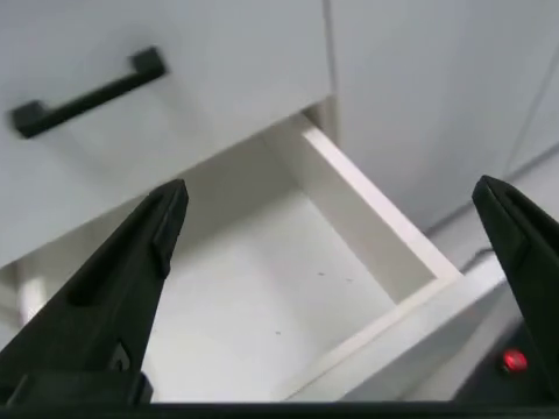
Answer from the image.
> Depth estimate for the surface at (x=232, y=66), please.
approximately 12.3 in
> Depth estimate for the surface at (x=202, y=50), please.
approximately 11.5 in
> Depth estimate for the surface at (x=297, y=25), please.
approximately 12.4 in
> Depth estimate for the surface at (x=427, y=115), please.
approximately 18.9 in
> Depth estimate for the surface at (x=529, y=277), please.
approximately 3.9 in
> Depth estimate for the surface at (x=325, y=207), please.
approximately 18.9 in
